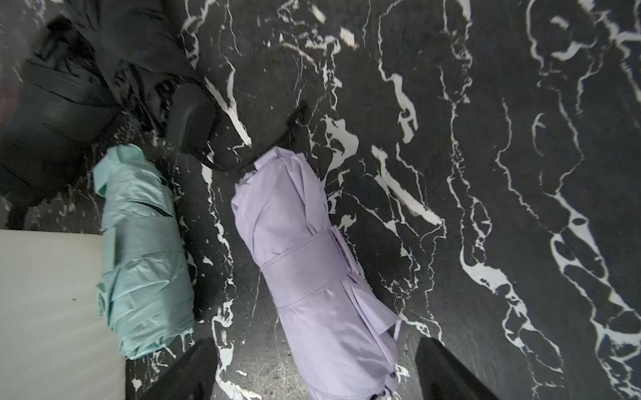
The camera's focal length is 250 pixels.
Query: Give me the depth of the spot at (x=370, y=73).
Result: 20.9 centimetres
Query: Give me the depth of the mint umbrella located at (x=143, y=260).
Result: 18.9 centimetres
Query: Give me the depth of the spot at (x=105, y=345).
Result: 20.6 centimetres
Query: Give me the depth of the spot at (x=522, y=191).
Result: 17.7 centimetres
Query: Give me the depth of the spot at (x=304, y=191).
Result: 16.3 centimetres
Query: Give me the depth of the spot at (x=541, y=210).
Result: 17.3 centimetres
